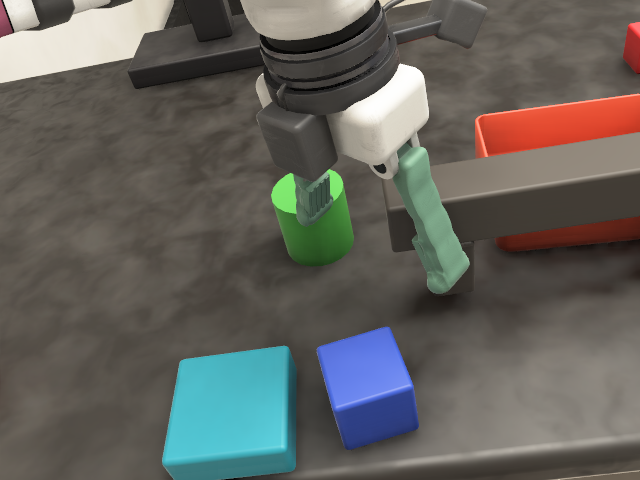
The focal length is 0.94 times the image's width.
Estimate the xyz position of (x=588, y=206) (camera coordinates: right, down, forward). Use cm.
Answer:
(16.9, -2.1, 37.9)

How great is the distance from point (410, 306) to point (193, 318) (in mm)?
176

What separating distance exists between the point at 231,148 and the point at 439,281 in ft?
1.25

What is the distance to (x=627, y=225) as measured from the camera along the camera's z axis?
0.45 metres

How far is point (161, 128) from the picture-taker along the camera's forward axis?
2.402 feet

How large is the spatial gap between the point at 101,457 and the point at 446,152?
40.4cm

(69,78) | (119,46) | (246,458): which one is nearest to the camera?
(246,458)

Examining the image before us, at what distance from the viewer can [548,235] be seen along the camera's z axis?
463mm

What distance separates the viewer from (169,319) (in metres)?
0.50

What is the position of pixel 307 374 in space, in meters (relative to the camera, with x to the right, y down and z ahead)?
(-0.009, 0.097, 0.432)

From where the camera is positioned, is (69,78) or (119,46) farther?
(119,46)

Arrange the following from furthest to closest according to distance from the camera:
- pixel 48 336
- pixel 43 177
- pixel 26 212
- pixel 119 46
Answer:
pixel 119 46, pixel 43 177, pixel 26 212, pixel 48 336

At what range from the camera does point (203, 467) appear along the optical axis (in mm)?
371

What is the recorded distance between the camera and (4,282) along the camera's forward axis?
572mm

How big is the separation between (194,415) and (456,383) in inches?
6.87

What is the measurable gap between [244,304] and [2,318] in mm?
225

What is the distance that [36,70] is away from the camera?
1.58 metres

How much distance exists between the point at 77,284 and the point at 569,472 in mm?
429

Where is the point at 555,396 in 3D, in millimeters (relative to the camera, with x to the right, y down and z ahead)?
(151, 100, 384)

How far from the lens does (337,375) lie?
36.7cm

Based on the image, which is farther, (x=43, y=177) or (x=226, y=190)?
(x=43, y=177)

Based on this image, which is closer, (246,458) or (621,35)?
(246,458)

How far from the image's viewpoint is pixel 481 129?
0.55 meters
